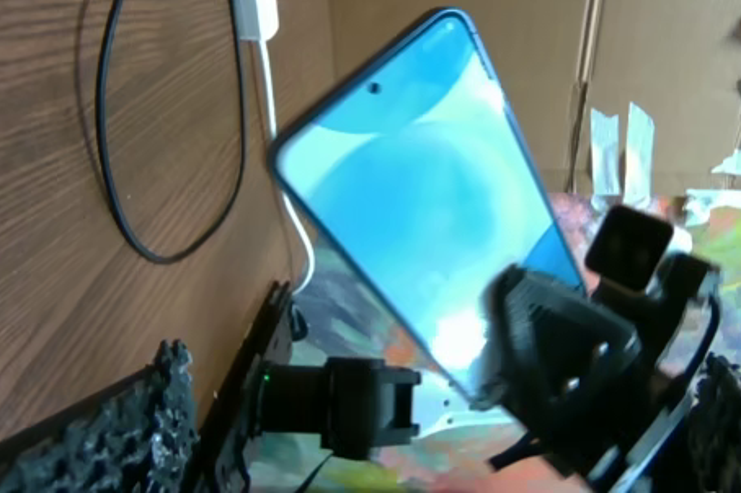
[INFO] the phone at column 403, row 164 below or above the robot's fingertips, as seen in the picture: above
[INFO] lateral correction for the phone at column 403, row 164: left
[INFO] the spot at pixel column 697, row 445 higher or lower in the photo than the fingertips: lower
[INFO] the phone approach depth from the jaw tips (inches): 3.2
